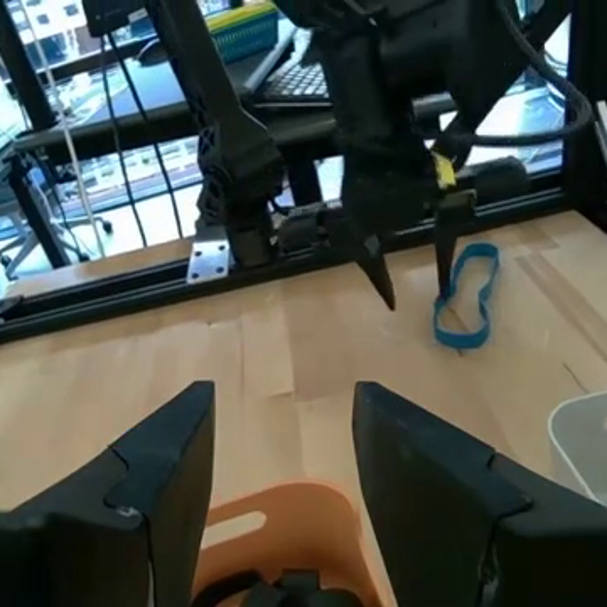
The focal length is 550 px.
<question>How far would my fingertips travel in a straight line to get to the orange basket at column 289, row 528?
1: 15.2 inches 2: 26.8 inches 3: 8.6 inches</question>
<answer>3: 8.6 inches</answer>
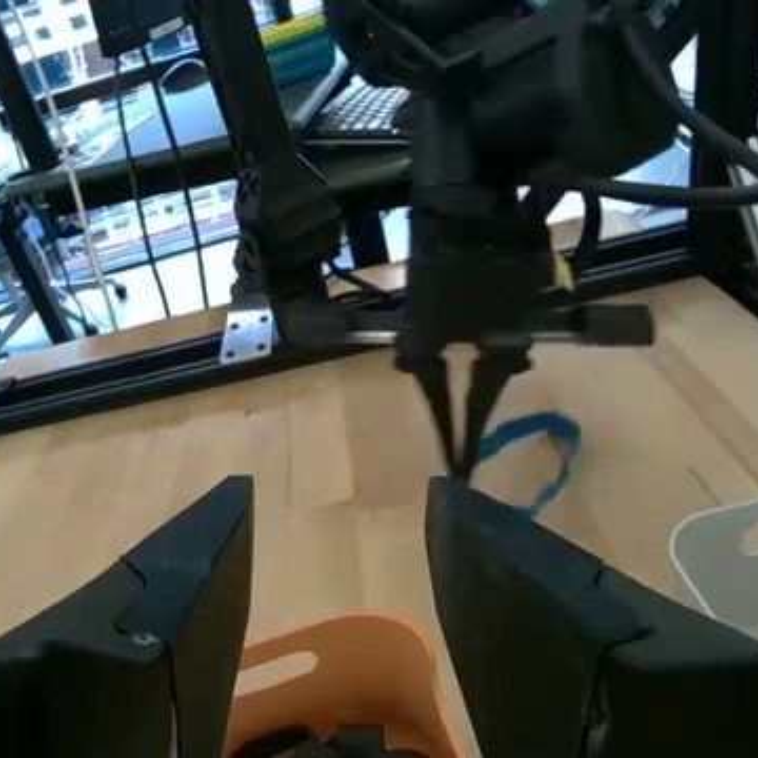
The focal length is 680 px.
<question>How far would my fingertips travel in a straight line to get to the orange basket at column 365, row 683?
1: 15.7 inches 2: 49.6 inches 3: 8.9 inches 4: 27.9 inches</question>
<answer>3: 8.9 inches</answer>
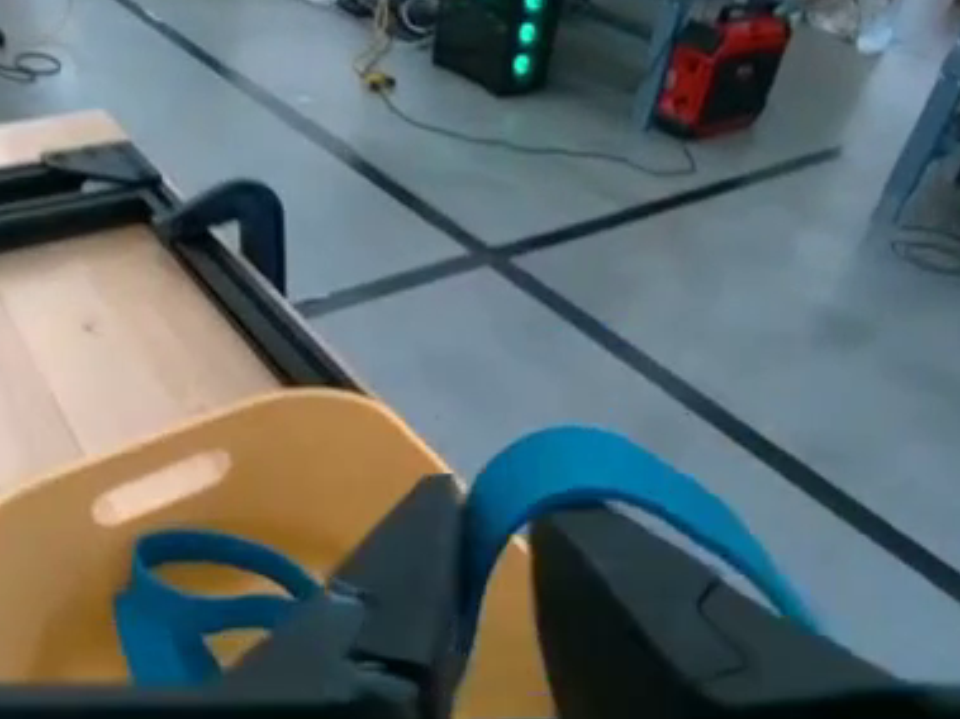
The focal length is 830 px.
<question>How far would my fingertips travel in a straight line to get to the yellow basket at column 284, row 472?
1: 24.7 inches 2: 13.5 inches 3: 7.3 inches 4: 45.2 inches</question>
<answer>3: 7.3 inches</answer>
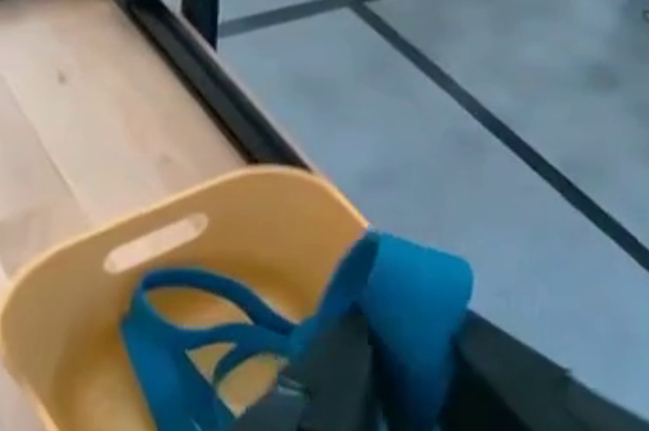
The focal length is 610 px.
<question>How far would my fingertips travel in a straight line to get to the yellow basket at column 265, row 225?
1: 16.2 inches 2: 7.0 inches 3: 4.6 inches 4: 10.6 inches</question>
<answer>2: 7.0 inches</answer>
